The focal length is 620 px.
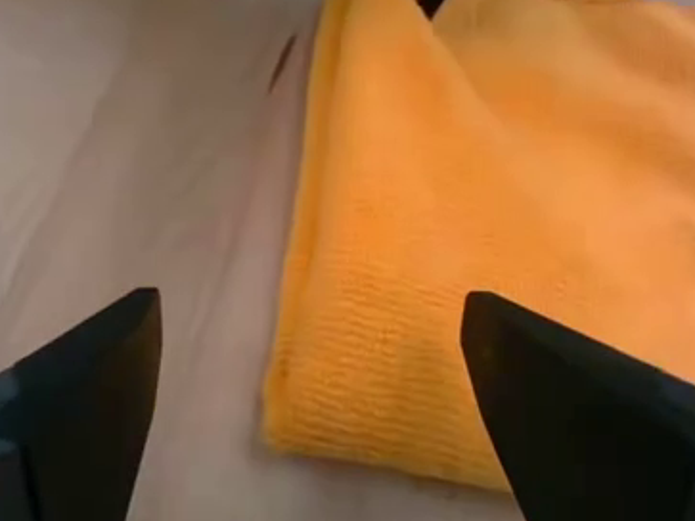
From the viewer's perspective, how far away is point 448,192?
151mm

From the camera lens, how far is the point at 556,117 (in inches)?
7.12

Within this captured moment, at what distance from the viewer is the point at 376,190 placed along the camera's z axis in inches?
5.68

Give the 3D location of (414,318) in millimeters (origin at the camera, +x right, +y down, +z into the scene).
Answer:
(13, 12, 135)

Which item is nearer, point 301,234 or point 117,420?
point 117,420

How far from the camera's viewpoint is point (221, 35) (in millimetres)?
171

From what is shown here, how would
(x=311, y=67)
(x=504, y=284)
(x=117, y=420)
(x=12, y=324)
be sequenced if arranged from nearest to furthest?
(x=117, y=420) → (x=12, y=324) → (x=504, y=284) → (x=311, y=67)

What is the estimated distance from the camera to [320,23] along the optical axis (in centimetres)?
17.7

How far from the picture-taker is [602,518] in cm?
7.7

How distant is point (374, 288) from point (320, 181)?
34mm

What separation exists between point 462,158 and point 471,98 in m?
0.018

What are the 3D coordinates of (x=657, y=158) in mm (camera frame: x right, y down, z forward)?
(84, -28, 185)

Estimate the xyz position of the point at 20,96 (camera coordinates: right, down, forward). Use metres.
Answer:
(-0.083, -0.042, 0.146)

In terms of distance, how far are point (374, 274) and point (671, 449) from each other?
0.242 feet

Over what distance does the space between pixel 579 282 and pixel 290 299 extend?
0.220 ft

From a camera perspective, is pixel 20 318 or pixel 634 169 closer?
pixel 20 318

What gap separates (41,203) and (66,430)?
85mm

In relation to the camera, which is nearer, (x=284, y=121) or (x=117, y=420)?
(x=117, y=420)

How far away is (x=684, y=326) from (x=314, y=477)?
0.096m

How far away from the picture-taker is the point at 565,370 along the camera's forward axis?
8.8 centimetres

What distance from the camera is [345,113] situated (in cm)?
15.1

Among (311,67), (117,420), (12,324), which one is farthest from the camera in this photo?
(311,67)

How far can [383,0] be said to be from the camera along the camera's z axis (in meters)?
0.161
